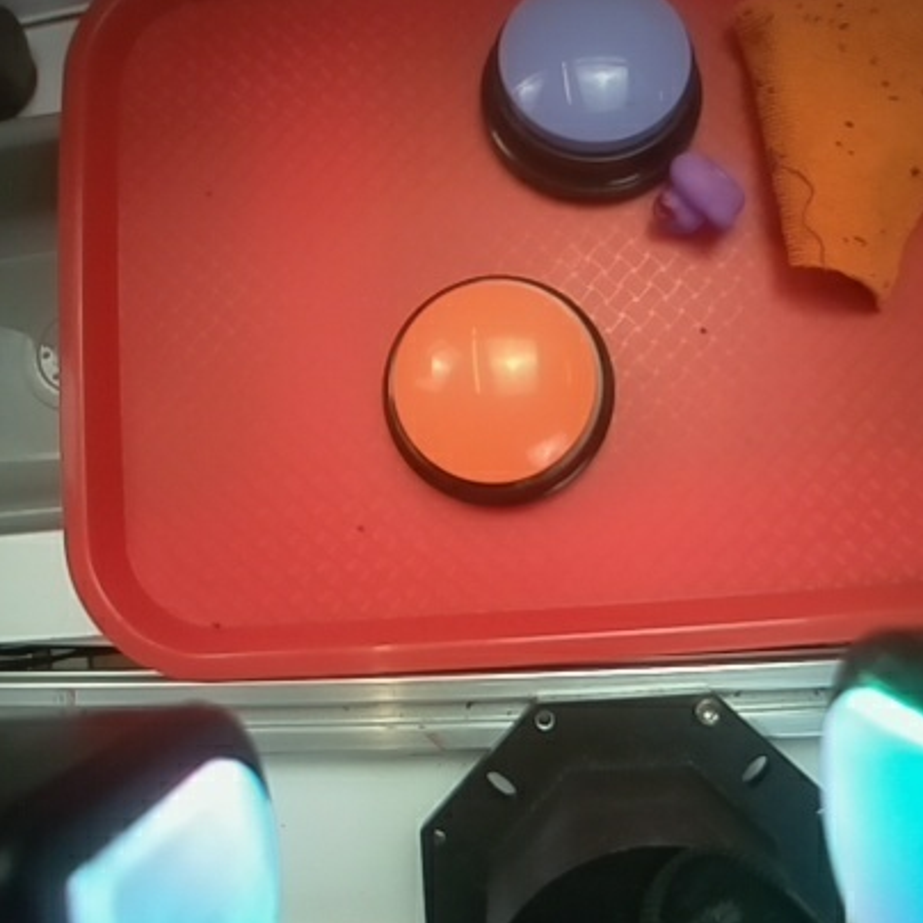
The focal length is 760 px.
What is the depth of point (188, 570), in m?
0.294
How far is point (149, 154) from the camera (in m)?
0.307
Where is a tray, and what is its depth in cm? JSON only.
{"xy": [163, 519], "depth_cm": 29.5}
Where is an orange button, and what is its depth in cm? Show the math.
Location: (501, 387)
Endpoints: (384, 390), (611, 390)
Span in pixels = 611 - 384 = 227 px
Actual span ~ 8.2 cm
Depth = focal length * actual span / span in pixels = 760 * 8.2 / 227 = 27.5 cm
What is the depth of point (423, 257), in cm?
30.5
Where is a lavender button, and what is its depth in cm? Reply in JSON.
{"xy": [592, 65], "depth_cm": 27.5}
